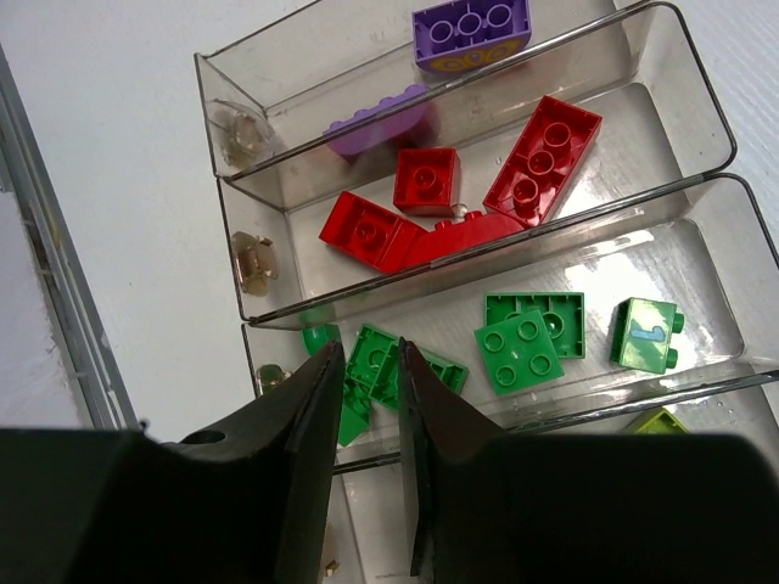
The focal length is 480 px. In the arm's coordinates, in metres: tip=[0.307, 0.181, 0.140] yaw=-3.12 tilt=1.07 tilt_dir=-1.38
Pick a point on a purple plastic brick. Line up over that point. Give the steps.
Purple plastic brick: at (460, 35)
Where the gripper would land: (446, 362)
Offset right in the image: about 0.015 m
Offset up in the image: about 0.183 m
Image right, in the arm's axes = (cos(yaw), sin(yaw)) = (cos(-3.12), sin(-3.12)) = (-1.000, -0.022)
Image up, in the arm's axes = (-sin(yaw), cos(yaw)) = (0.022, -1.000)
Move = offset right * image right + offset up * image up = 0.015 * (-1.000, -0.022) + 0.183 * (0.022, -1.000) = (-0.011, -0.183) m
Goal = tip + move = (0.307, 0.181) + (-0.011, -0.183) = (0.296, -0.002) m
Length of the move = sqrt((-0.011)^2 + (-0.183)^2) = 0.183 m
Already lined up (within 0.02 m)? 0.183 >= 0.02, so no
